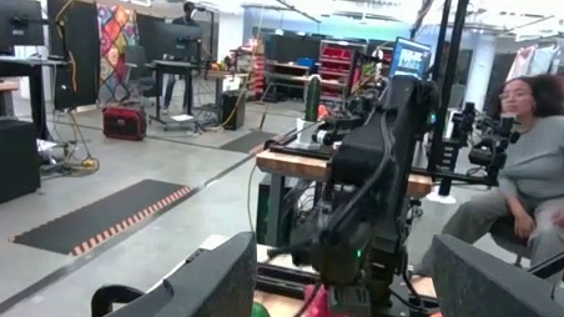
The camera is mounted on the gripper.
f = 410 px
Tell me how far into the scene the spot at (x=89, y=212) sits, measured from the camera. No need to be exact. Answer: around 328 centimeters
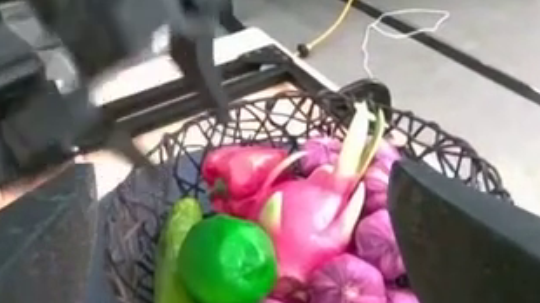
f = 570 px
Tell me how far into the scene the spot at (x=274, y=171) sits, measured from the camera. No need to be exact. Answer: around 48 centimeters
